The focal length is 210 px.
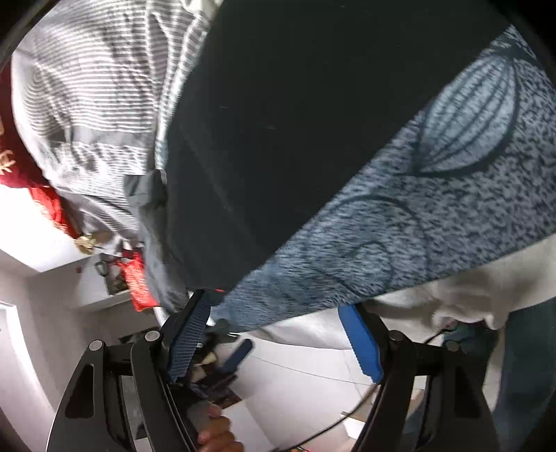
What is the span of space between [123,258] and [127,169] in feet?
3.499

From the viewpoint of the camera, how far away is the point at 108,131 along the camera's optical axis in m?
0.368

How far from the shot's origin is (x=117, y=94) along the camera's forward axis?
0.286m

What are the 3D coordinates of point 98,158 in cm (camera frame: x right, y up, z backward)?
(-52.3, 22.7, -43.9)

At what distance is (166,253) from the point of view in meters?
0.382

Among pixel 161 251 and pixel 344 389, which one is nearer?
pixel 161 251

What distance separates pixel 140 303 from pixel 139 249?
17.32 inches

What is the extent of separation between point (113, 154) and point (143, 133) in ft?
0.461

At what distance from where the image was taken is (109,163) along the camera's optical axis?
1.536 feet

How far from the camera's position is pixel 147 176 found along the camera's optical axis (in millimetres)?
369

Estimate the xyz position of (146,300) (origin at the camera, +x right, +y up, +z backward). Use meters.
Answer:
(-0.918, -0.461, -1.264)

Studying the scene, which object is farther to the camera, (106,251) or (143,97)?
(106,251)

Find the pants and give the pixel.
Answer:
[295, 104]

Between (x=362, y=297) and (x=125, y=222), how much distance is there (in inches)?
41.79

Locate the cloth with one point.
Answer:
(434,209)

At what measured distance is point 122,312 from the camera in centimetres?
275.6

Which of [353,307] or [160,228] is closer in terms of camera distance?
[353,307]

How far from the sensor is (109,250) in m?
1.098

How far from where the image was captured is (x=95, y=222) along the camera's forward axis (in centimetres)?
78.8
